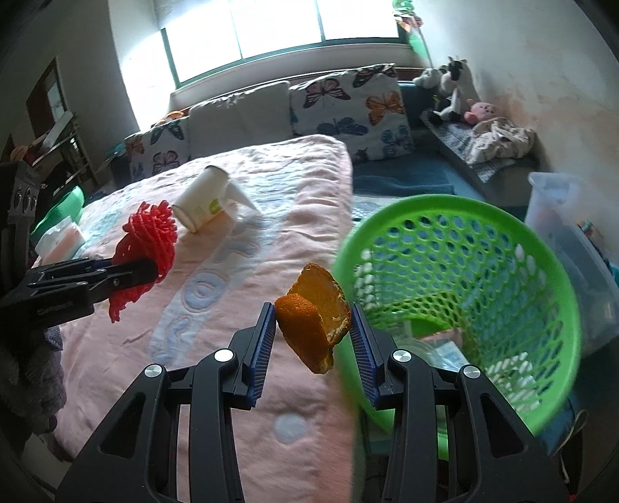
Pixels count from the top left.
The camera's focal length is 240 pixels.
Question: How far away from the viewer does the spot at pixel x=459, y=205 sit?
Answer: Approx. 24.5 cm

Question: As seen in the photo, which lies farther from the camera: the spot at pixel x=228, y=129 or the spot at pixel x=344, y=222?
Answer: The spot at pixel x=228, y=129

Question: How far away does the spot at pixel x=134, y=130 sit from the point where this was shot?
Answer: Approx. 124.3 cm

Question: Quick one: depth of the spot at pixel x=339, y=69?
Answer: Approx. 146.1 cm

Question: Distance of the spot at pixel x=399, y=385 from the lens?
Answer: Approx. 6.7 cm

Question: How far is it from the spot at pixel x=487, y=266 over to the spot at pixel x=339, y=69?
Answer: Approx. 186.6 cm

